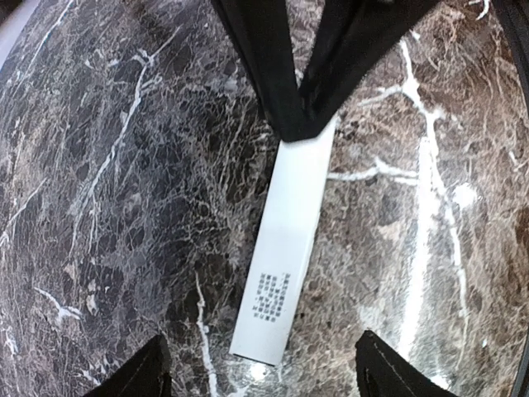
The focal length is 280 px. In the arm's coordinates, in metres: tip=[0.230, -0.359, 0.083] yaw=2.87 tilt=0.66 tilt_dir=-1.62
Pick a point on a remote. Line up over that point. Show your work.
Remote: pixel (285, 240)
Going straight down, the gripper lands at: (278, 324)
Offset right in the picture ≈ 0.003 m
Offset up in the picture ≈ 0.044 m
Picture right, in the arm's axes = (cos(yaw), sin(yaw)) = (cos(2.87), sin(2.87)) = (-0.963, 0.268)
Picture up, in the arm's axes = (-sin(yaw), cos(yaw)) = (-0.268, -0.963)
Move = offset right × picture right + offset up × picture up = 0.003 × (-0.963, 0.268) + 0.044 × (-0.268, -0.963) = (-0.015, -0.042) m
New position = tip + move = (0.230, -0.359) + (-0.015, -0.042) = (0.215, -0.401) m
Distance to move = √((-0.015)² + (-0.042)²) = 0.045 m
Lined up before moving (within 0.02 m)? 0.045 ≥ 0.02, so no
